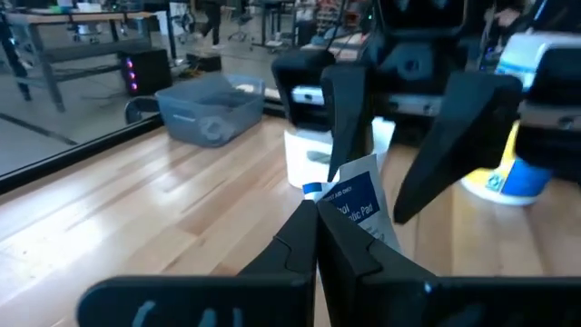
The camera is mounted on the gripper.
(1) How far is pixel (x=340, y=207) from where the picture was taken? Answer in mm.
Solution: Roughly 117 millimeters.
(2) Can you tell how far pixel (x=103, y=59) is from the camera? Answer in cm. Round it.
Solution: Roughly 325 centimeters.
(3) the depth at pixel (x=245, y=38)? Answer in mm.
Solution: Roughly 4964 millimeters.
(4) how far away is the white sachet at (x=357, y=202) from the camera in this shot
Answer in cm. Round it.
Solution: Roughly 12 centimeters.
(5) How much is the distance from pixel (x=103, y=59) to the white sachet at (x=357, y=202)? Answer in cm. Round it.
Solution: Roughly 397 centimeters.
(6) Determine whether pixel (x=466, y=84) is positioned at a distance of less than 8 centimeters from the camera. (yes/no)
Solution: No.
